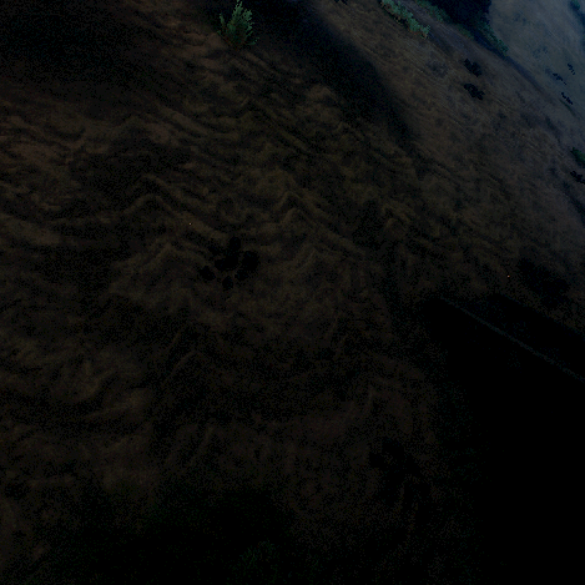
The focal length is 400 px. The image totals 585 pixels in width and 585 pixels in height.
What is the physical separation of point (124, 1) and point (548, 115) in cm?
1146

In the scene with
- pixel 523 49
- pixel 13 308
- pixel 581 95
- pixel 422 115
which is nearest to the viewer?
pixel 13 308

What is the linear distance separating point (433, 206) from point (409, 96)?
9.28 ft

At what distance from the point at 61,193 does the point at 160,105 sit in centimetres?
153

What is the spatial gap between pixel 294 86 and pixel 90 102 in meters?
2.82

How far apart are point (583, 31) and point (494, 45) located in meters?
11.3

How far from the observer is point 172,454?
2.25 metres

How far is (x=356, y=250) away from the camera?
4.18 m

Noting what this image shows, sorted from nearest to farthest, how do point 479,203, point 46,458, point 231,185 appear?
point 46,458
point 231,185
point 479,203

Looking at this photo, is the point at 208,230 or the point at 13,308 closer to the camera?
the point at 13,308

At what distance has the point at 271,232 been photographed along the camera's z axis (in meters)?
3.67

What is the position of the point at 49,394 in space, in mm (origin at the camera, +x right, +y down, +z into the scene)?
(-1346, 570, 2108)

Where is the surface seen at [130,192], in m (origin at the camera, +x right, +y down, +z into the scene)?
(-1.28, -0.77, 3.14)

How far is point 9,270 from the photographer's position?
2366mm

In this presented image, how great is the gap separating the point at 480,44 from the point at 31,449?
48.8 ft

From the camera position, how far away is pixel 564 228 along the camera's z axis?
24.8 feet

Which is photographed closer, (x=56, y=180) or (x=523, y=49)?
(x=56, y=180)

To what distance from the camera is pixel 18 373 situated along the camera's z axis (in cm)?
208

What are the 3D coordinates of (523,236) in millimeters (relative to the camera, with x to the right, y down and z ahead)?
(3576, -839, 6472)

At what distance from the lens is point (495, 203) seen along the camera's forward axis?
6.67m

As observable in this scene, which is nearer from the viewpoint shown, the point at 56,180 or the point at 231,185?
the point at 56,180

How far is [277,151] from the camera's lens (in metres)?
4.43

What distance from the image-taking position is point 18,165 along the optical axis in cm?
279
